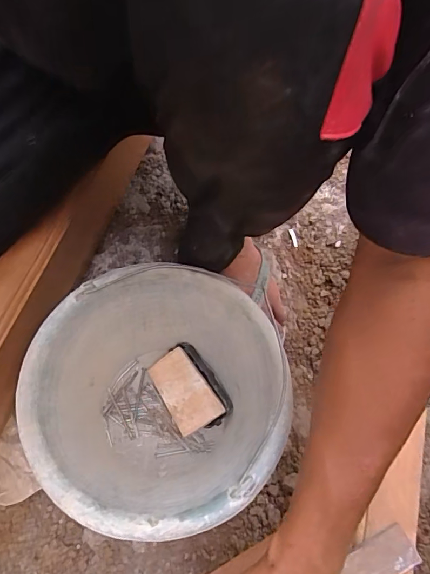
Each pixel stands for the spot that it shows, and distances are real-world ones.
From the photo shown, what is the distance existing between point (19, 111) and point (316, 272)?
451mm

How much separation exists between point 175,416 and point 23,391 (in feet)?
0.63

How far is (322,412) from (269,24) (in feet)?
0.82

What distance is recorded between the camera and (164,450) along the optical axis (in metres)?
0.51

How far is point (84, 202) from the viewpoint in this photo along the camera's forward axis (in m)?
0.64

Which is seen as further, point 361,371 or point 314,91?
point 361,371

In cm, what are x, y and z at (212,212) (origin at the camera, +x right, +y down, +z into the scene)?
(-0.2, -5.5, 31.0)

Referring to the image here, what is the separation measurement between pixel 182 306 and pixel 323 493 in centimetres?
25.8

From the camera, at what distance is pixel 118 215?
0.68 metres

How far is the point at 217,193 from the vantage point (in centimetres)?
28.1

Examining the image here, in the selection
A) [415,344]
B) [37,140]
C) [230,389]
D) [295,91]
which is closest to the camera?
[295,91]

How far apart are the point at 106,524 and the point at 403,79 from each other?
36.9 cm

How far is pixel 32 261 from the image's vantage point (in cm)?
47.5

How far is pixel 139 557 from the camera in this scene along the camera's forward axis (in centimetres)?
45.6

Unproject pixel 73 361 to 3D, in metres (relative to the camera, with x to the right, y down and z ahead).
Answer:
(-0.159, 0.083, 0.455)

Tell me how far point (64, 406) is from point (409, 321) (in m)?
0.34

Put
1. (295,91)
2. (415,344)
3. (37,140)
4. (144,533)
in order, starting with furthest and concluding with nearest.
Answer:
(37,140) → (144,533) → (415,344) → (295,91)

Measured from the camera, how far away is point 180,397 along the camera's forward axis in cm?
50.7

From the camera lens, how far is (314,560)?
0.29 m

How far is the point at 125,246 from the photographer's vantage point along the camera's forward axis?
0.65 m

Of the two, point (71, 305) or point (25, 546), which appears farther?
point (25, 546)

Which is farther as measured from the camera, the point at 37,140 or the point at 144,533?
the point at 37,140

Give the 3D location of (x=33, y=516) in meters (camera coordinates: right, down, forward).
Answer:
(-0.220, 0.277, 0.480)
